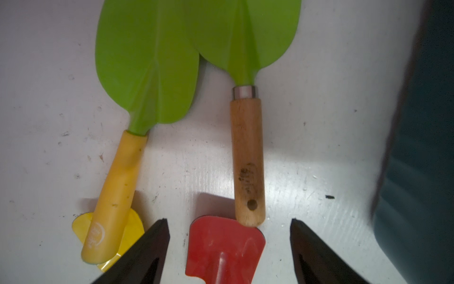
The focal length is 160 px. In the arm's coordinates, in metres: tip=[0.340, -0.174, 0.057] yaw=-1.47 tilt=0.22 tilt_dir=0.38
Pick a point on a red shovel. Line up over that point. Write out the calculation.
Red shovel: pixel (221, 250)
Spot straight below the gripper: (231, 186)
Gap right in the image ≈ -0.009 m
Gap up in the image ≈ -0.055 m
Image right, in the arm's axes = (cos(yaw), sin(yaw)) = (cos(-1.47), sin(-1.47)) = (0.101, -0.995)
Image up, in the arm's axes = (-sin(yaw), cos(yaw)) = (0.995, 0.101)
Move = gap right × image right + gap up × image up = -0.009 × (0.101, -0.995) + (-0.055) × (0.995, 0.101) = (-0.056, 0.003) m
Target = tip + move = (0.340, -0.174) + (-0.056, 0.003) = (0.284, -0.171) m
Length of the move = √((-0.056)² + 0.003²) = 0.056 m
Lined up already (within 0.02 m)? 0.056 ≥ 0.02, so no
